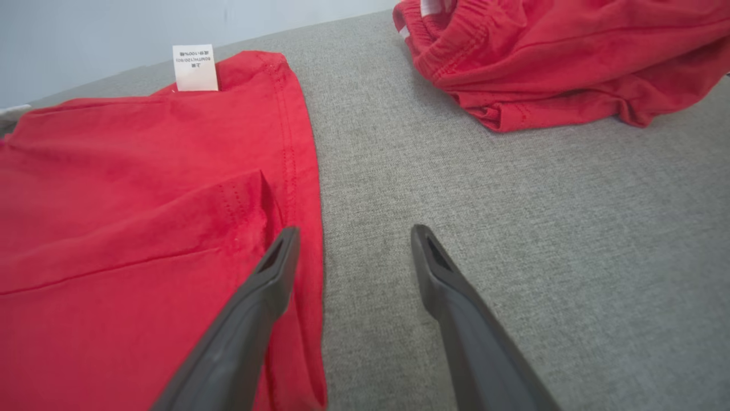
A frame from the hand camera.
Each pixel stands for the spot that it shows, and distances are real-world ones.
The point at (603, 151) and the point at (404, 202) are 10 cm apart.
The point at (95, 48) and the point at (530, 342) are 68 cm apart.
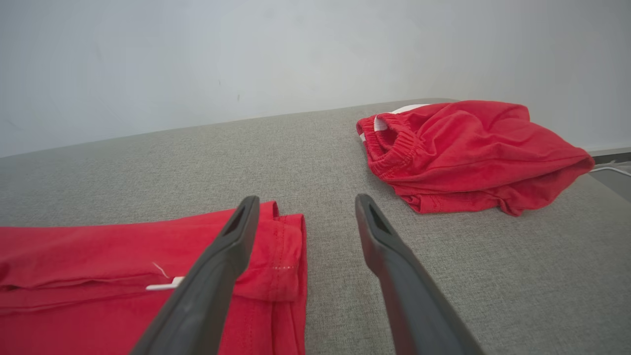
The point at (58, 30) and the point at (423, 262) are 75 cm apart.
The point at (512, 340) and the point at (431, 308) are 12 cm apart.
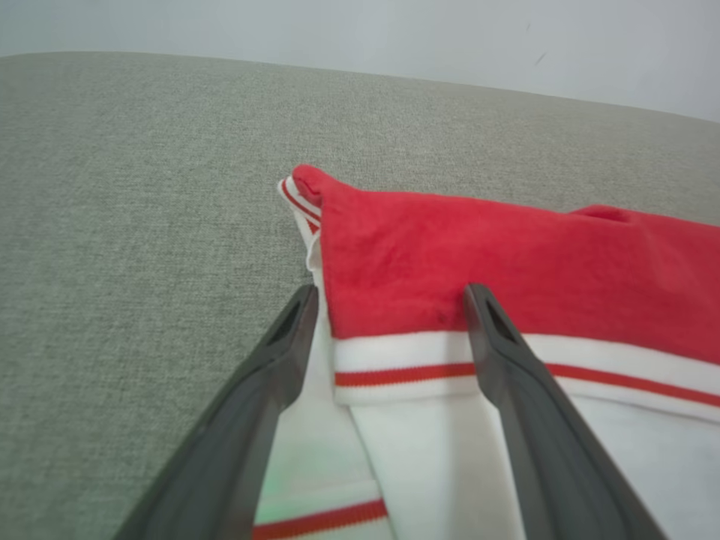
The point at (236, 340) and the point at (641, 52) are 65 cm apart.
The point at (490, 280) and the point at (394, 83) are 23 cm apart.
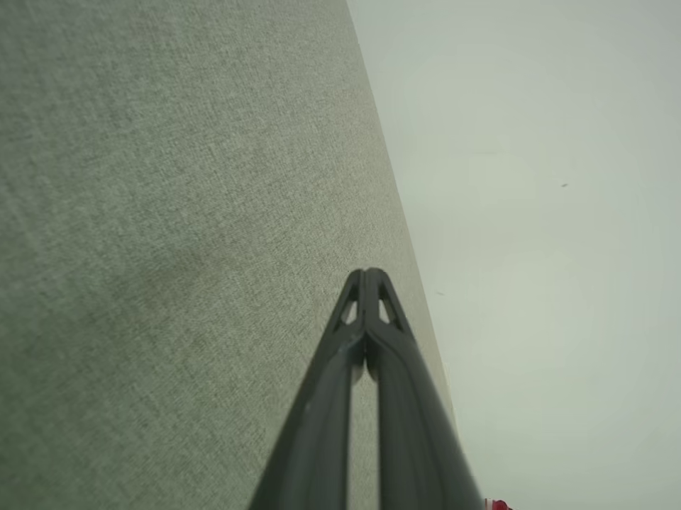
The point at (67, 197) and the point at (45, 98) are 3 cm apart.
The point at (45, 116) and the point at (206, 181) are 5 cm apart.
